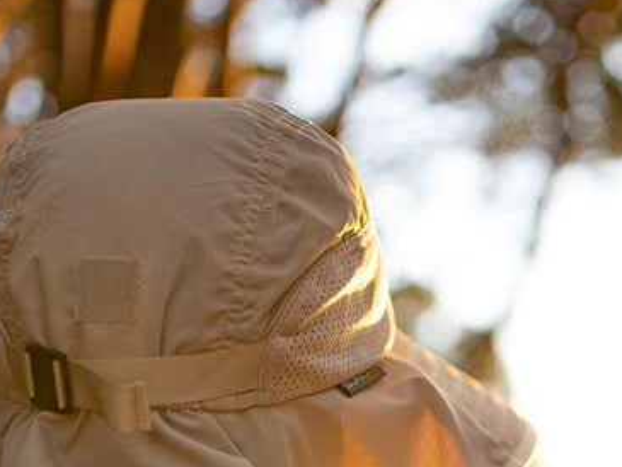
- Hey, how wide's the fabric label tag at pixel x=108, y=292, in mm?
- For the fabric label tag at pixel x=108, y=292, the width is 27 mm.
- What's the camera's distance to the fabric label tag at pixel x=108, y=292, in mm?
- The camera sees the fabric label tag at pixel x=108, y=292 at a depth of 640 mm.
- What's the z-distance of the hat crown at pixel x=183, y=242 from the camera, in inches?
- Along the camera's viewing axis, the hat crown at pixel x=183, y=242 is 25 in out.
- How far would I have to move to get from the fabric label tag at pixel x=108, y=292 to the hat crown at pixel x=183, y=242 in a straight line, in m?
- A straight line from the fabric label tag at pixel x=108, y=292 to the hat crown at pixel x=183, y=242 would be 0.04 m long.
